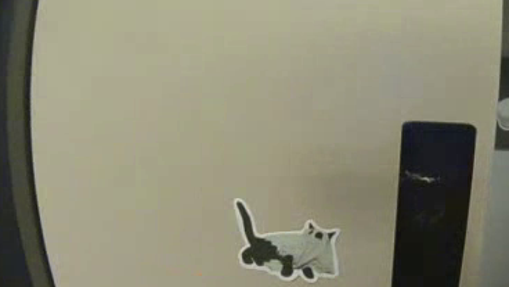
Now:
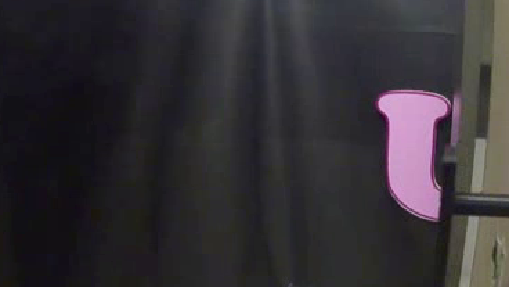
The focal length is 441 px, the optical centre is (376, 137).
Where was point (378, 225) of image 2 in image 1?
hidden
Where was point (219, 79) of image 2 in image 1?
hidden
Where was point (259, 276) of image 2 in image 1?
hidden
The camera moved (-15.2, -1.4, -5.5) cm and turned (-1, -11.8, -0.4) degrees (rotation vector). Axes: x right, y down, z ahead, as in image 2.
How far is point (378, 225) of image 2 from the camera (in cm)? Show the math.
Match in image 1: hidden, so can't triangulate
Depth ≈ 87.0 cm
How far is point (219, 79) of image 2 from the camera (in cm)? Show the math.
Match in image 1: hidden, so can't triangulate
Depth ≈ 88.0 cm
